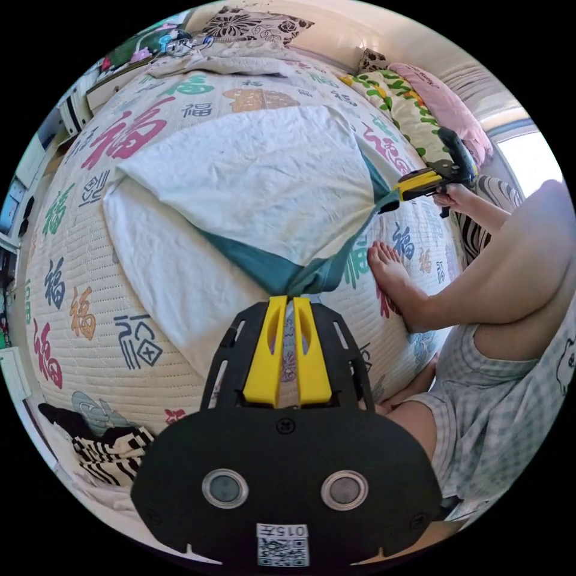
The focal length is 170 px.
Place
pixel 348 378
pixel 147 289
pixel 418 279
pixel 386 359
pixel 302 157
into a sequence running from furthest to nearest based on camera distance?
pixel 418 279, pixel 386 359, pixel 302 157, pixel 147 289, pixel 348 378

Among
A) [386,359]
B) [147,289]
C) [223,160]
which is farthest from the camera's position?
[386,359]

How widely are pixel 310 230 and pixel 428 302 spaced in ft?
0.818

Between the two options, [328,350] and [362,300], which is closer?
[328,350]

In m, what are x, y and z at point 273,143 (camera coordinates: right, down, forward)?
(-0.027, -0.229, 0.194)

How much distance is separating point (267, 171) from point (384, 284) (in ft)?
0.814

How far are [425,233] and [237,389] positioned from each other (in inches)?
19.60

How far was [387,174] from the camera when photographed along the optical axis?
26.9 cm

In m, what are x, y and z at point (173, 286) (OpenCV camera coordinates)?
(-0.118, -0.007, 0.145)

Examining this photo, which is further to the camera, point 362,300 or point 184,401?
point 362,300

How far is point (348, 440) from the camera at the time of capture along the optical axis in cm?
4.0

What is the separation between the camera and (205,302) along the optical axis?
0.156 m

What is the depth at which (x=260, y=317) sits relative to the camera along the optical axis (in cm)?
10.0

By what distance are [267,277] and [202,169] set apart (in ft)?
0.547

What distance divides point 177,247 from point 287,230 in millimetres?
125

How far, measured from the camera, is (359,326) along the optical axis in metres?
0.227

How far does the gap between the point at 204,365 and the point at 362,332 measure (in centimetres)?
20.9

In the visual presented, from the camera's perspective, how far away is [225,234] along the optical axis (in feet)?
0.542

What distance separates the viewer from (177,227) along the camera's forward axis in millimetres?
150

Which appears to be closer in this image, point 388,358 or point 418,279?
point 388,358

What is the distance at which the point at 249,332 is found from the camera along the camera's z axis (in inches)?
3.51

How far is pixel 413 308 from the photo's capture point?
25.7 cm

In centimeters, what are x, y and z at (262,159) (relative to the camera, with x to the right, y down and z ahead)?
(-3.9, -18.5, 18.7)
